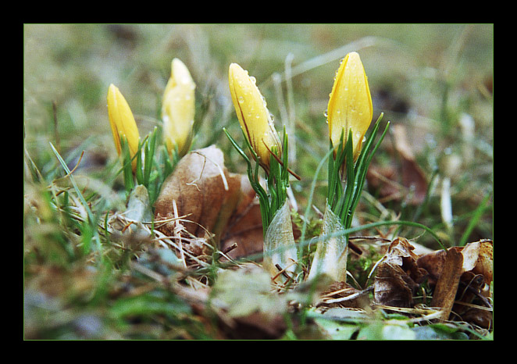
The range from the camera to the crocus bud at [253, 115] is seventeen centimetres.
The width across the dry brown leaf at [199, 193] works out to three centimetres.
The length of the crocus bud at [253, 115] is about three centimetres.
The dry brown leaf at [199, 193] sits nineteen centimetres from the camera.
